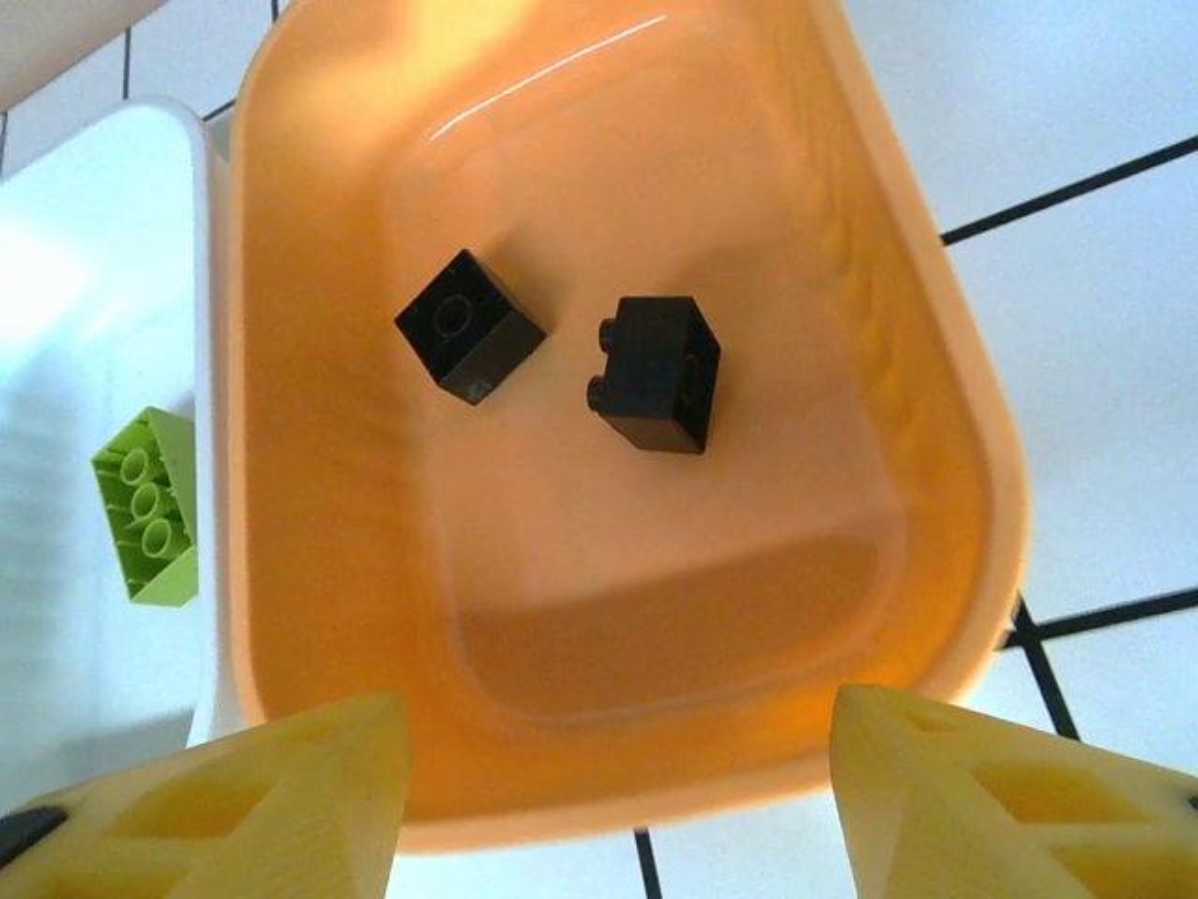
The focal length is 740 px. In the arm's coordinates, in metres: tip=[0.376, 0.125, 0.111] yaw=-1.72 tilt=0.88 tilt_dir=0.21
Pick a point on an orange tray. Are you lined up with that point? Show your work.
Orange tray: pixel (936, 431)
Where the gripper would land, going straight down: (736, 726)
Error right in the picture ≈ 0.045 m
Error up in the picture ≈ 0.054 m
Picture right, in the arm's axes = (cos(yaw), sin(yaw)) = (cos(-1.72), sin(-1.72)) = (-0.149, -0.989)
Picture up, in the arm's axes = (-sin(yaw), cos(yaw)) = (0.989, -0.149)
Move = error right × picture right + error up × picture up = 0.045 × (-0.149, -0.989) + 0.054 × (0.989, -0.149) = (0.047, -0.053) m
New position = tip + move = (0.376, 0.125) + (0.047, -0.053) = (0.423, 0.072) m
Distance to move = √(0.047² + (-0.053)²) = 0.071 m
Lined up (within 0.02 m)? 0.071 ≥ 0.02, so no
